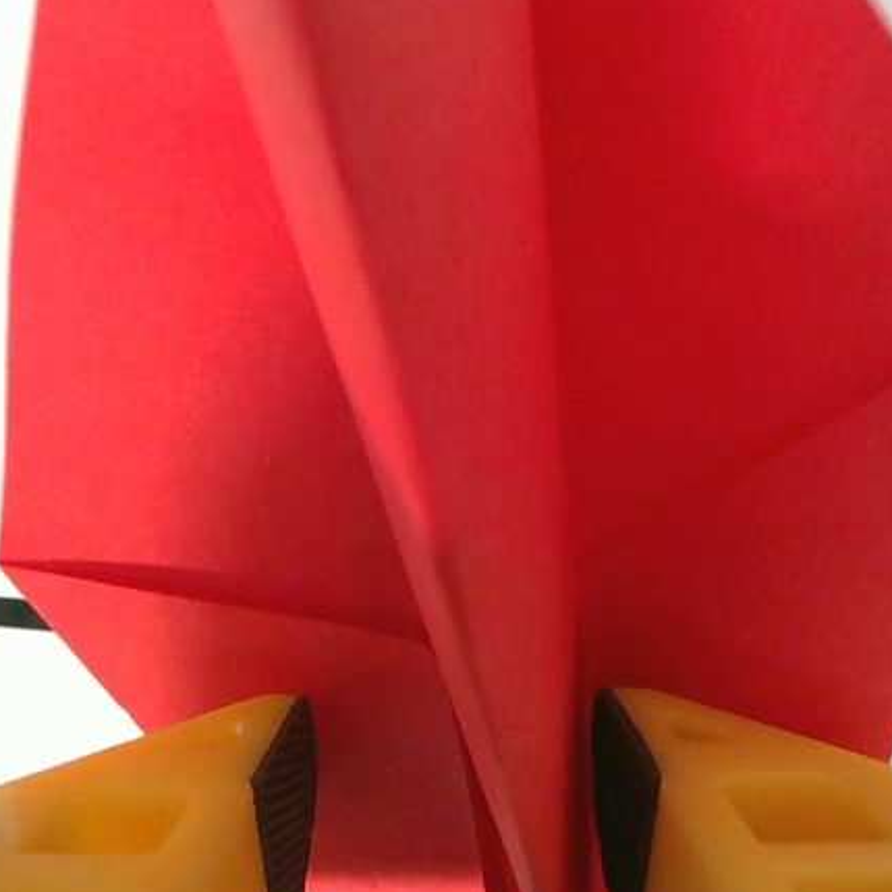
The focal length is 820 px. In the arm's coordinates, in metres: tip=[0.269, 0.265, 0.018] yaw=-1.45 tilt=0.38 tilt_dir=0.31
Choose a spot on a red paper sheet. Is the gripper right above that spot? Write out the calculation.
Red paper sheet: at (530, 314)
Going straight down, the gripper lands at: (453, 734)
Offset right in the image ≈ 0.009 m
Offset up in the image ≈ 0.046 m
Image right, in the arm's axes = (cos(yaw), sin(yaw)) = (cos(-1.45), sin(-1.45)) = (0.121, -0.993)
Image up, in the arm's axes = (-sin(yaw), cos(yaw)) = (0.993, 0.121)
Move = offset right * image right + offset up * image up = 0.009 * (0.121, -0.993) + 0.046 * (0.993, 0.121) = (0.047, -0.003) m
New position = tip + move = (0.269, 0.265) + (0.047, -0.003) = (0.316, 0.262) m
Distance to move = sqrt(0.047^2 + (-0.003)^2) = 0.047 m
Lined up (within 0.02 m)? 0.047 >= 0.02, so no
